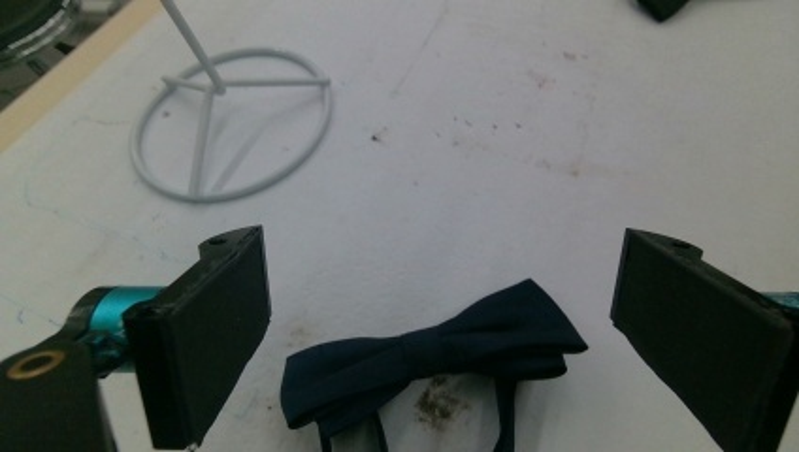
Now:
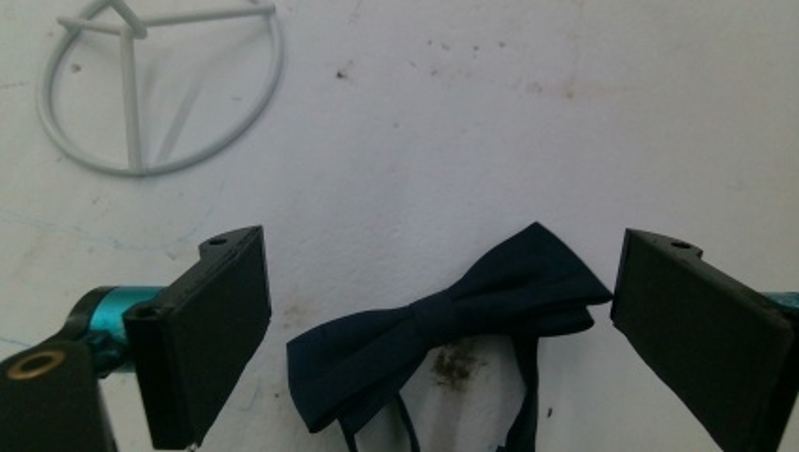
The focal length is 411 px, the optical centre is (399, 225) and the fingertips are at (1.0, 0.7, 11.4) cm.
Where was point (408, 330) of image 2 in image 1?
[395, 355]
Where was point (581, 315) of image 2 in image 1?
[558, 361]
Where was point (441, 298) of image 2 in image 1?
[430, 333]
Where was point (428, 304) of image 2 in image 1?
[418, 336]
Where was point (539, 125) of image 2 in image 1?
[544, 196]
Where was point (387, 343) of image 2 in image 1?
[373, 364]
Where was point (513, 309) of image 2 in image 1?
[492, 348]
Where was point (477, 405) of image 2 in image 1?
[454, 446]
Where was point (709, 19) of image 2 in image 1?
[711, 120]
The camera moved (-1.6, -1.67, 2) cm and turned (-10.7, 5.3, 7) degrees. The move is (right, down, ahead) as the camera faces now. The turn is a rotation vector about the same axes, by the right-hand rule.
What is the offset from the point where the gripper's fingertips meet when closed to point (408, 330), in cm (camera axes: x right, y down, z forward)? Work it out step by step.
Match in image 1: (395, 355)
Lens distortion: small
Without the rotation = (395, 355) rotated by (10.7, -5.3, -7) degrees = (368, 277)
Disparity in y = 277 - 330 = -53 px
Pixels from centre = 277 - 225 = 52 px
Depth = (focal length × move down - pixels from centre × move ahead) / disparity = (411 × (-1.67) - 52 × 2) / (-53) = (-686.37 - 104) / (-53) = -790.37 / (-53) = 14.9 cm
Right of the camera = (x - centre x) × depth / focal length = (408 - 399) × 14.9 / 411 = 0.3 cm
Down from the camera = (y - centre y) × depth / focal length = (330 - 225) × 14.9 / 411 = 3.8 cm
From the fingertips = (right, down, depth) - fingertips = (0.3, 3.8, 14.9) - (1.0, 0.7, 11.4) = (-0.7, 3.1, 3.5) cm
Between the fingers? no
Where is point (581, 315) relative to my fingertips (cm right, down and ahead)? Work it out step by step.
Match in image 1: (558, 361)
Lens distortion: small
Without the rotation = (558, 361) rotated by (10.7, -5.3, -7) degrees = (520, 261)
Disparity in x = 520 - 581 = -61 px
Pixels from centre = 520 - 399 = 121 px
Depth = (focal length × move right - pixels from centre × move ahead) / disparity = (411 × (-1.6) - 121 × 2) / (-61) = (-657.6 - 242) / (-61) = -899.6 / (-61) = 14.7 cm
Right of the camera = (x - centre x) × depth / focal length = (581 - 399) × 14.7 / 411 = 6.5 cm
Down from the camera = (y - centre y) × depth / focal length = (315 - 225) × 14.7 / 411 = 3.2 cm
From the fingertips = (right, down, depth) - fingertips = (6.5, 3.2, 14.7) - (1.0, 0.7, 11.4) = (5.5, 2.5, 3.3) cm
Between the fingers? no
